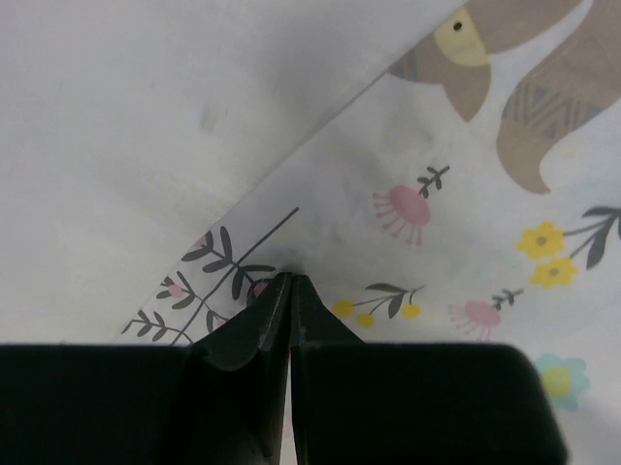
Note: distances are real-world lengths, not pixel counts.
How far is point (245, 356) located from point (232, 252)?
7.5 centimetres

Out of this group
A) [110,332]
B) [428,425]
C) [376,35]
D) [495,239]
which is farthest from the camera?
[110,332]

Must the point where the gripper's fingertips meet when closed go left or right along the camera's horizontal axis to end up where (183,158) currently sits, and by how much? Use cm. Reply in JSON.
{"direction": "left", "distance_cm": 3.7}

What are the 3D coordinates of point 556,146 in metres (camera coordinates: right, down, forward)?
(0.082, -0.030, 0.123)

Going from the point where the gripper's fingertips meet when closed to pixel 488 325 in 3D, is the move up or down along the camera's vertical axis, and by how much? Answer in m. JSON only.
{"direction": "down", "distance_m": 0.018}

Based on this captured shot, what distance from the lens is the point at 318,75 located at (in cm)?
11.8

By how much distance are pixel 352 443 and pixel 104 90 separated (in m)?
0.131

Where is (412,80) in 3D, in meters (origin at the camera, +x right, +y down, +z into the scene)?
(0.033, -0.049, 0.118)

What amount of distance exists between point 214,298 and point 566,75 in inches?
5.62

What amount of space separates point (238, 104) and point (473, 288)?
0.356 feet

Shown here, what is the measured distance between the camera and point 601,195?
128mm

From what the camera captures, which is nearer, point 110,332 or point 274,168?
point 274,168

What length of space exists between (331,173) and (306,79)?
1.23 inches

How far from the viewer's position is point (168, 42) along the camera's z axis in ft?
0.378

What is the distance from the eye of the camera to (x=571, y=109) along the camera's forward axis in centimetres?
11.8

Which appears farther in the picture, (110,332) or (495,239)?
(110,332)

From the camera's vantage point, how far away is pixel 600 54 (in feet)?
0.368

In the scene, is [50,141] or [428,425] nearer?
[428,425]

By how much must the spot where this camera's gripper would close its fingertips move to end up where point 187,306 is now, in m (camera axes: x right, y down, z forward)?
(-0.043, 0.011, 0.004)

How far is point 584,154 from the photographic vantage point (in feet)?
0.404

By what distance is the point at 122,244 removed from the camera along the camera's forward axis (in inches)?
5.65

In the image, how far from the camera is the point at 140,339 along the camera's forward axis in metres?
0.161

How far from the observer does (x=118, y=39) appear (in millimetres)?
115

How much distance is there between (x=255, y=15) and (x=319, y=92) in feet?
0.095

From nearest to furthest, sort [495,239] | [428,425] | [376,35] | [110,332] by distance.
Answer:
1. [428,425]
2. [376,35]
3. [495,239]
4. [110,332]

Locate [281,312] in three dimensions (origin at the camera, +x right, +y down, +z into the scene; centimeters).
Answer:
(-0.7, 2.0, 10.3)

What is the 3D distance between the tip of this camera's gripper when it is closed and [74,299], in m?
0.091
